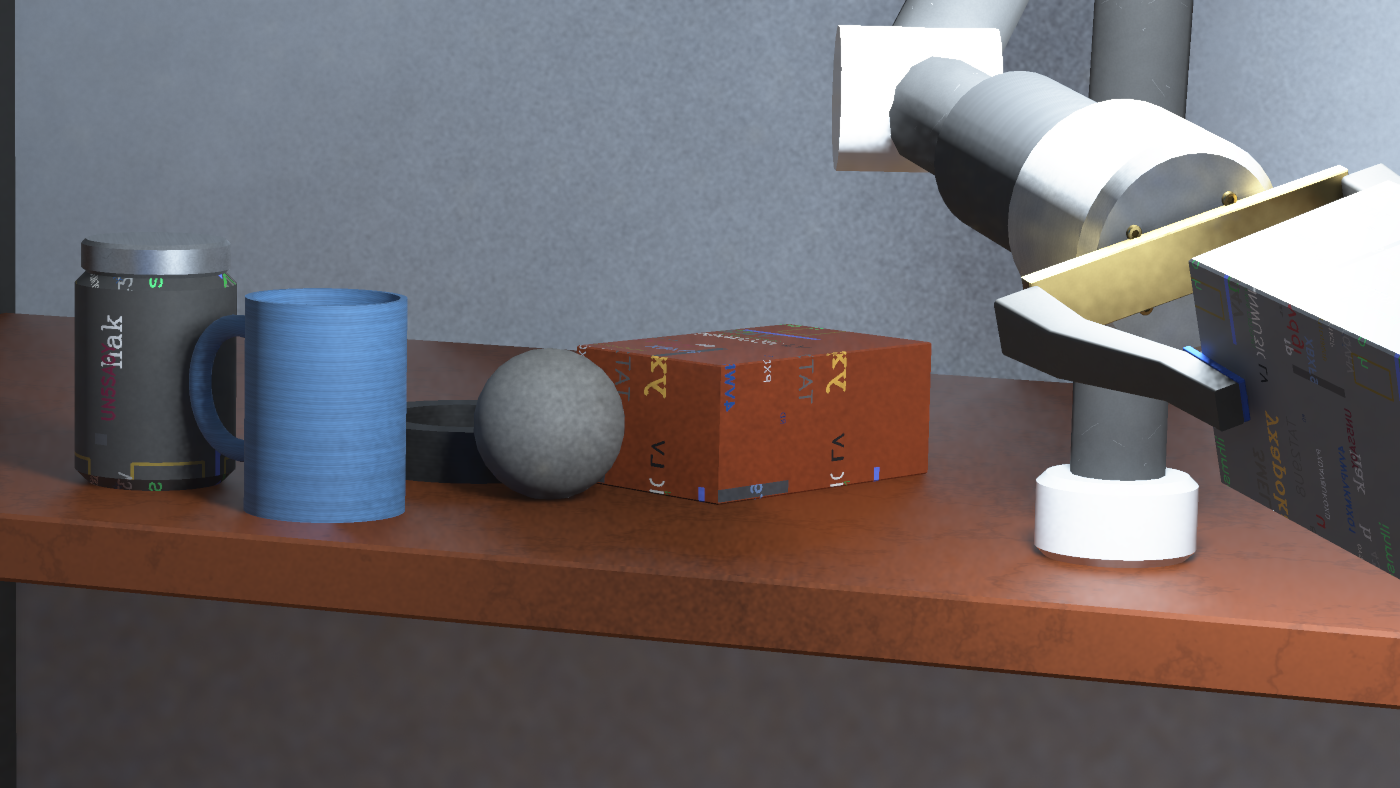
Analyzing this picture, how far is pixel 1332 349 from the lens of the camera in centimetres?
103.8

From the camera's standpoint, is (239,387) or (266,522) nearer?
(266,522)

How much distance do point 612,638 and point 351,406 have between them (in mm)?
683

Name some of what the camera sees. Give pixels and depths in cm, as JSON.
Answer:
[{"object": "jar", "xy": [150, 358], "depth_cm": 171.2}, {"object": "box", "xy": [766, 411], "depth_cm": 173.9}]

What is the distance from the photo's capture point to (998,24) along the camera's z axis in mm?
1365

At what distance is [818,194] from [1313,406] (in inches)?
46.63

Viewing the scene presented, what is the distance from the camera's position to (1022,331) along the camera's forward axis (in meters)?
1.150

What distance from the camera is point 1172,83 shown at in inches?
61.19

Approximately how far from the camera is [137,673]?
2420mm

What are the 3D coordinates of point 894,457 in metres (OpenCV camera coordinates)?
(0.092, 0.030, 1.808)

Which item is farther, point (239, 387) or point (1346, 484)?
point (239, 387)

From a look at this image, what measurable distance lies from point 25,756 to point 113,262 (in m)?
0.815

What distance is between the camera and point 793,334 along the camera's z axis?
6.024 ft

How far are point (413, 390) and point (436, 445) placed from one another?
1.041ft

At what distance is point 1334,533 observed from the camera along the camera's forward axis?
107.2 centimetres

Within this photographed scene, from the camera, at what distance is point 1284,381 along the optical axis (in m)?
1.068

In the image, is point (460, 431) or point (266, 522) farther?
point (460, 431)

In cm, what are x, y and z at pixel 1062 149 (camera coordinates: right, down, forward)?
(11.4, -7.7, 120.2)
